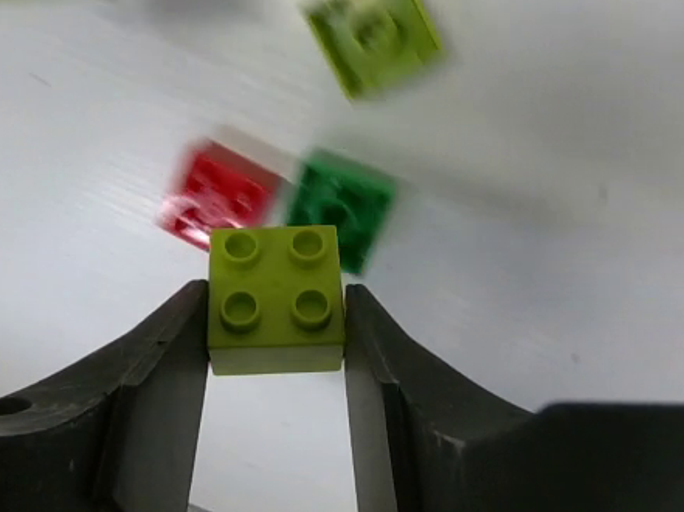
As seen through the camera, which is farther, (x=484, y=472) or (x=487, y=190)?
(x=487, y=190)

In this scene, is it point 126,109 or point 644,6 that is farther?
point 126,109

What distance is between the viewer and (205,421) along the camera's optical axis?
26.1 centimetres

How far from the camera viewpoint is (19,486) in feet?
0.166

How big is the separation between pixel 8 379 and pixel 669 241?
0.893 feet

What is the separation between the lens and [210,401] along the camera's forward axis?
25.6cm

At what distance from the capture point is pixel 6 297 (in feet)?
0.821

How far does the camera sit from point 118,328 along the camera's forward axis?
0.818 ft

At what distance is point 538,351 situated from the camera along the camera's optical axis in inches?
9.08

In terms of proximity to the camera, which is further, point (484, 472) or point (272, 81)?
point (272, 81)

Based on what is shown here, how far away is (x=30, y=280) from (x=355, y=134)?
0.489ft

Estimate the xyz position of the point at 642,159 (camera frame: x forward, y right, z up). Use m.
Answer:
(0.201, 0.097, 0.032)

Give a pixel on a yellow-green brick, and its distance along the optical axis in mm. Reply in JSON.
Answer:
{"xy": [276, 300], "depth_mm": 142}

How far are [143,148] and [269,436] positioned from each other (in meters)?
0.130

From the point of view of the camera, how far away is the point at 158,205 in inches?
8.91

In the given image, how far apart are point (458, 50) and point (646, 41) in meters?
0.056

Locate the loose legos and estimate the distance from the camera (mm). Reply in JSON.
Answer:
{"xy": [373, 25], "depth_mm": 176}

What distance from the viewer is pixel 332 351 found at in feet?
0.461

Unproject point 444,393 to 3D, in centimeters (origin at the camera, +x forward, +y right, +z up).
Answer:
(8.4, 1.4, -1.8)
